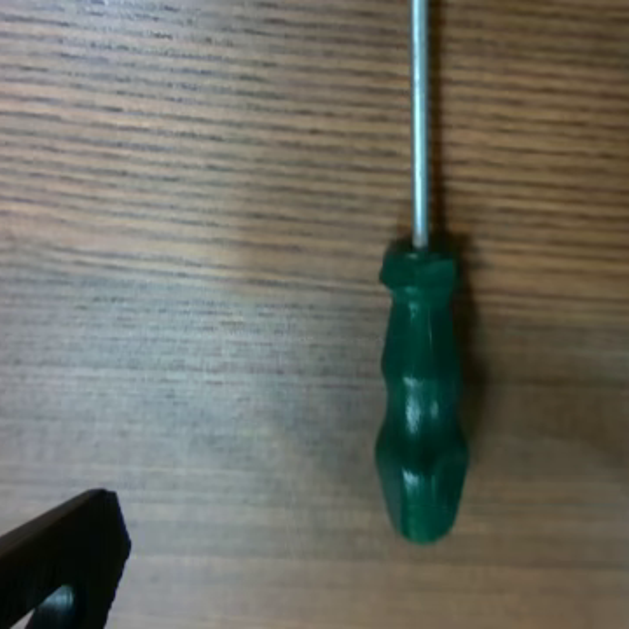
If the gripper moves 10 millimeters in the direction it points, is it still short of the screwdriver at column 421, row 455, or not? yes
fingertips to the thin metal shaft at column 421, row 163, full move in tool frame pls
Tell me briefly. That's 5 millimeters to the right, 51 millimeters up and 35 millimeters forward.
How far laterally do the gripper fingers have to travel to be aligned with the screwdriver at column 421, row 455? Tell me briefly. 6 millimeters to the right, more or less.
